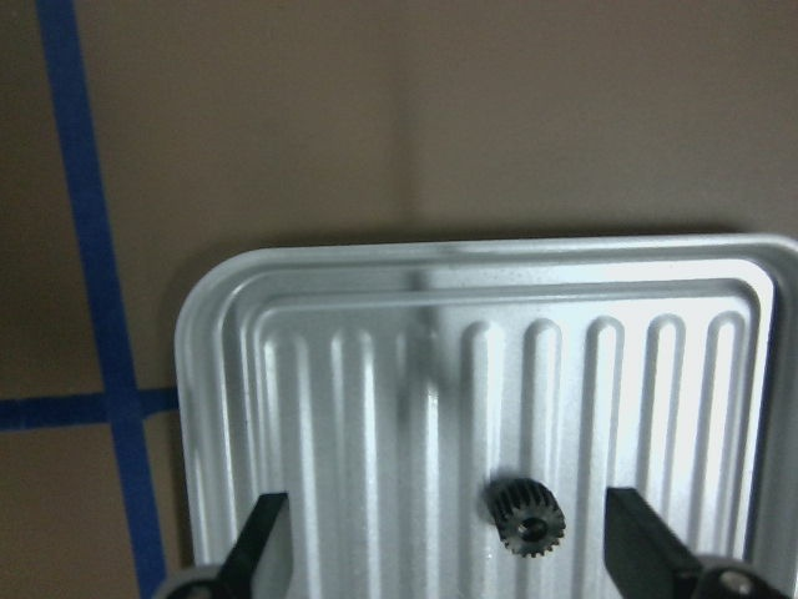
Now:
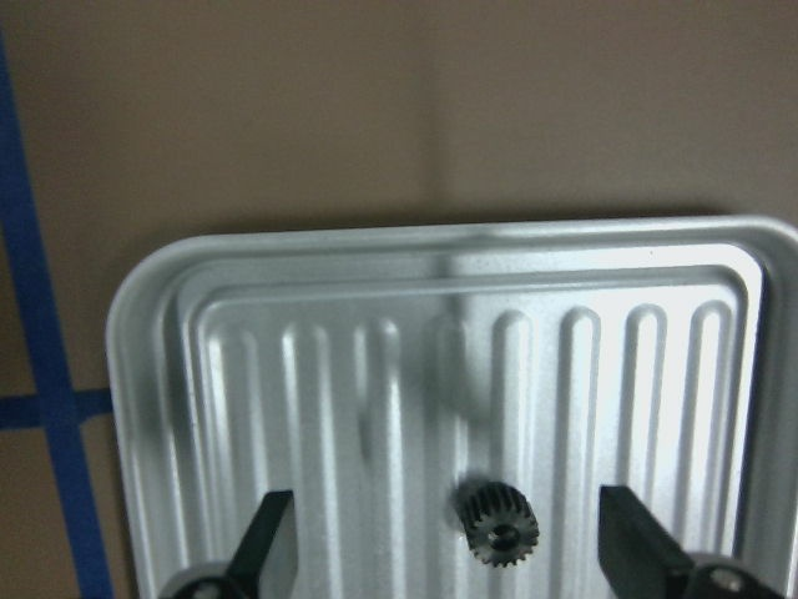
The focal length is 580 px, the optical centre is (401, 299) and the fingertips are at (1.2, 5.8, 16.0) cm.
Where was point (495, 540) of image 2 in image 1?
[524, 532]
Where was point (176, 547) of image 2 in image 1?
[228, 534]
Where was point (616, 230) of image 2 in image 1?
[638, 245]
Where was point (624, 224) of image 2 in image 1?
[644, 240]
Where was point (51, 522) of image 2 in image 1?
[113, 512]
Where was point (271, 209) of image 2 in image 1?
[323, 224]
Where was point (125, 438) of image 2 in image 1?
[188, 434]
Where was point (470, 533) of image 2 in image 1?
[501, 525]
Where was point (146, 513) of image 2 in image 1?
[204, 503]
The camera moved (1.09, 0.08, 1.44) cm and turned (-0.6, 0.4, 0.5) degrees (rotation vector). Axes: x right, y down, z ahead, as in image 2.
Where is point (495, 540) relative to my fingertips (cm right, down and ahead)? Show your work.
Match in image 1: (524, 532)
Lens distortion: small
Without the rotation = (524, 532) rotated by (0.6, -0.4, -0.5) degrees = (521, 524)
Shift in x = 521 - 495 = 26 px
Pixels from centre = 521 - 401 = 120 px
Depth = (focal length * move right - pixels from centre * move ahead) / shift = (580 * 1.09 - 120 * 1.44) / 26 = (632.2 - 172.8) / 26 = 459.4 / 26 = 17.7 cm
Right of the camera = (x - centre x) * depth / focal length = (495 - 401) * 17.7 / 580 = 2.9 cm
Down from the camera = (y - centre y) * depth / focal length = (540 - 299) * 17.7 / 580 = 7.4 cm
From the fingertips = (right, down, depth) - fingertips = (2.9, 7.4, 17.7) - (1.2, 5.8, 16.0) = (1.7, 1.6, 1.7) cm
Between the fingers? no
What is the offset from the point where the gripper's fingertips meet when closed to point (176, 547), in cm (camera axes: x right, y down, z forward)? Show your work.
Match in image 1: (228, 534)
Lens distortion: small
Without the rotation = (228, 534) rotated by (0.6, -0.4, -0.5) degrees = (226, 529)
Shift in x = 226 - 176 = 50 px
Pixels from centre = 226 - 401 = -175 px
Depth = (focal length * move right - pixels from centre * move ahead) / shift = (580 * 1.09 - (-175) * 1.44) / 50 = (632.2 - (-252)) / 50 = 884.2 / 50 = 17.7 cm
Right of the camera = (x - centre x) * depth / focal length = (176 - 401) * 17.7 / 580 = -6.9 cm
Down from the camera = (y - centre y) * depth / focal length = (547 - 299) * 17.7 / 580 = 7.6 cm
From the fingertips = (right, down, depth) - fingertips = (-6.9, 7.6, 17.7) - (1.2, 5.8, 16.0) = (-8.1, 1.8, 1.7) cm
Between the fingers? no
